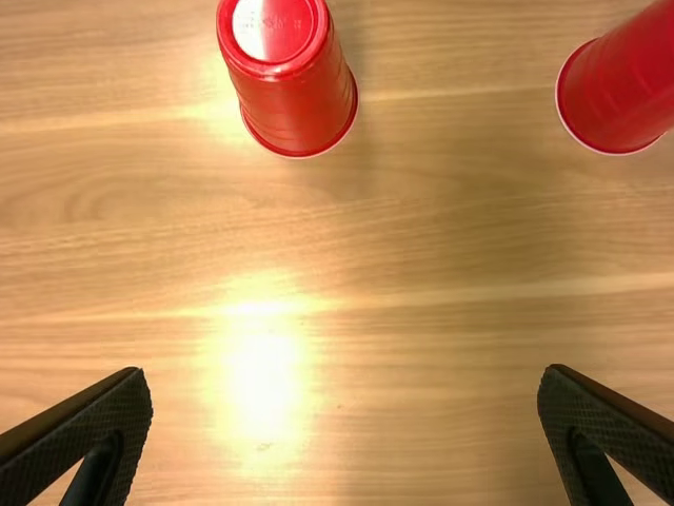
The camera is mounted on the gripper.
estimated depth of the surface at x=528, y=241: 0.327 metres
the surface at x=218, y=432 z distance from camera: 0.331 metres
the surface at x=528, y=241 distance from the surface at x=456, y=384: 0.127 metres
